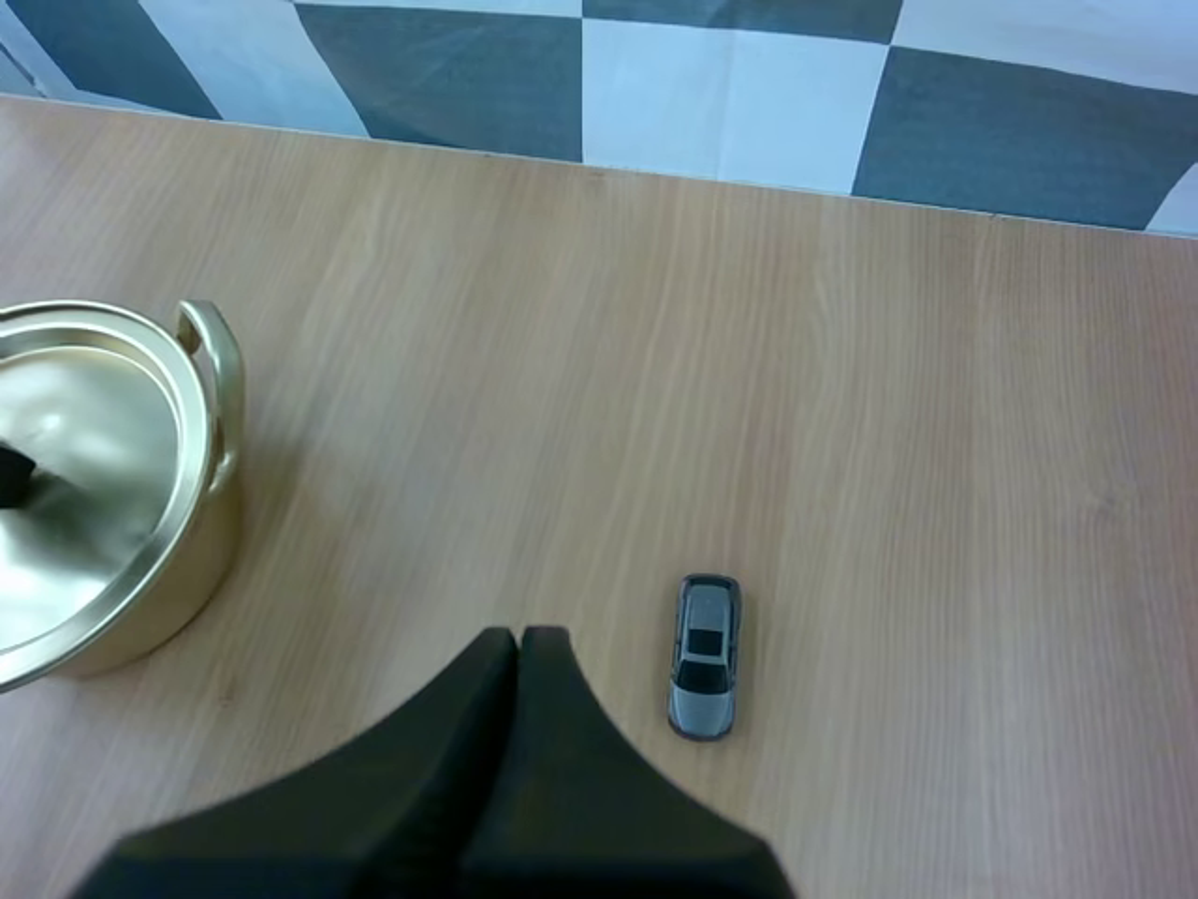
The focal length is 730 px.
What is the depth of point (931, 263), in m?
0.387
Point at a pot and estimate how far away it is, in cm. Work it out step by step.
Position in the image: (118, 444)
Edges: (122, 309), (122, 662)
Apparent size = 662 − 309 = 353 px
Actual size ≈ 15.3 cm
Distance = focal length × actual size ÷ apparent size = 730 × 15.3 ÷ 353 = 31.6 cm
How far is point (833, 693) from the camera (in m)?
0.303
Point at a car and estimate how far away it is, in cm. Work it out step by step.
Position in the image: (704, 628)
Edges: (699, 739), (709, 576)
Apparent size = √((709 − 699)² + (739 − 576)²) = 163 px
Actual size ≈ 6.5 cm
Distance = focal length × actual size ÷ apparent size = 730 × 6.5 ÷ 163 = 29.1 cm
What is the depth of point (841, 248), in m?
0.394
